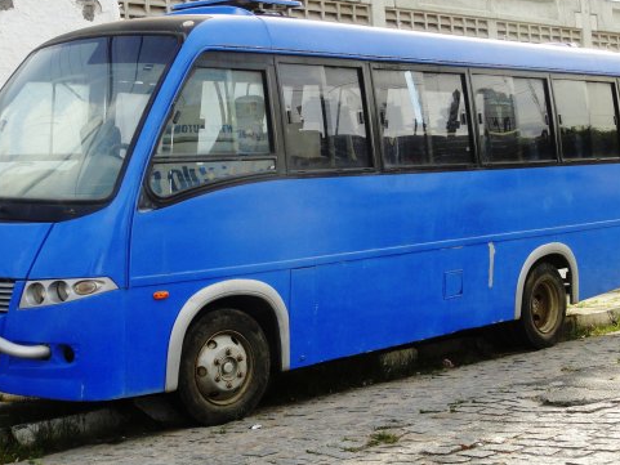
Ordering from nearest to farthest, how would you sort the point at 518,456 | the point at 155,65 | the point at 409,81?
the point at 518,456, the point at 155,65, the point at 409,81

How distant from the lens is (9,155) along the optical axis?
7374mm

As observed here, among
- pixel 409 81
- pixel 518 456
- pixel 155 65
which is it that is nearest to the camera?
pixel 518 456

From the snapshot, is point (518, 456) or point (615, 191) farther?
point (615, 191)

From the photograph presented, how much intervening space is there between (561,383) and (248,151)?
112 inches

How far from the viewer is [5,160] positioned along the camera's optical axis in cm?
736

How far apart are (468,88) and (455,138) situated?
515 mm

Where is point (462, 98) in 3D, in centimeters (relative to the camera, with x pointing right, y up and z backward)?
(128, 112, -953)

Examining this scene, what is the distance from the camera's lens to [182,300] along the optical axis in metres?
7.11

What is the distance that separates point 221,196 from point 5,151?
1465mm

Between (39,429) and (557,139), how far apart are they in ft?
18.7

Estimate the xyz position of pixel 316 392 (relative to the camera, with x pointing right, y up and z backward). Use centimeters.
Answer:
(5, -123, -873)

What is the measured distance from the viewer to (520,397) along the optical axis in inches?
308

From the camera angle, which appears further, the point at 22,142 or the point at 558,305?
the point at 558,305

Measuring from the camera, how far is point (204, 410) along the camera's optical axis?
24.0ft

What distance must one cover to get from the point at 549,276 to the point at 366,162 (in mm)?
2951

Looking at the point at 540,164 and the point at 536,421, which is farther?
the point at 540,164

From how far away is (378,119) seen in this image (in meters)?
8.61

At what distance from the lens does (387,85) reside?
8.74m

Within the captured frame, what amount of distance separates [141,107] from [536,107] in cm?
458

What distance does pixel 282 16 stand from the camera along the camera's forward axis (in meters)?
8.39

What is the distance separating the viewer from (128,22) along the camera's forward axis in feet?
25.1

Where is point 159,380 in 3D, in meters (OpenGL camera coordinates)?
(-0.93, -0.91, -6.98)
